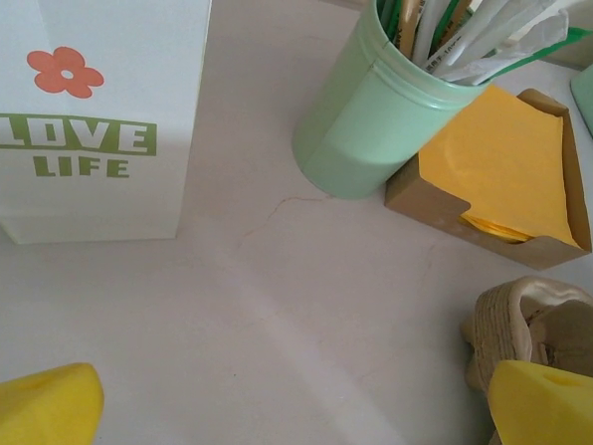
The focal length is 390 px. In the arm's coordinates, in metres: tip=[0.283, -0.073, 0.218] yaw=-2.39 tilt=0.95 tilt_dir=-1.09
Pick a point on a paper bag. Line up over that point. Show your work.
Paper bag: pixel (85, 85)
Where the gripper would land: (192, 413)
Error right in the image ≈ -0.073 m
Error up in the image ≈ 0.116 m
Image right, in the arm's axes = (cos(yaw), sin(yaw)) = (cos(-2.39), sin(-2.39)) = (-0.731, -0.683)
Image up, in the arm's axes = (-sin(yaw), cos(yaw)) = (0.683, -0.731)
Move = error right * image right + error up * image up = -0.073 * (-0.731, -0.683) + 0.116 * (0.683, -0.731) = (0.133, -0.035) m
Goal = tip + move = (0.283, -0.073) + (0.133, -0.035) = (0.416, -0.108) m
Distance to move = sqrt(0.133^2 + (-0.035)^2) = 0.138 m
Already lined up (within 0.02 m)? 0.138 >= 0.02, so no
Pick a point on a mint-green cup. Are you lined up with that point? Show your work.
Mint-green cup: pixel (379, 107)
Where the gripper would land: (192, 413)
Error right in the image ≈ 0.098 m
Error up in the image ≈ 0.196 m
Image right, in the arm's axes = (cos(yaw), sin(yaw)) = (cos(-2.39), sin(-2.39)) = (-0.731, -0.683)
Image up, in the arm's axes = (-sin(yaw), cos(yaw)) = (0.683, -0.731)
Move = error right * image right + error up * image up = 0.098 * (-0.731, -0.683) + 0.196 * (0.683, -0.731) = (0.062, -0.210) m
Goal = tip + move = (0.283, -0.073) + (0.062, -0.210) = (0.345, -0.283) m
Distance to move = sqrt(0.062^2 + (-0.210)^2) = 0.219 m
Lined up (within 0.02 m)? 0.219 >= 0.02, so no
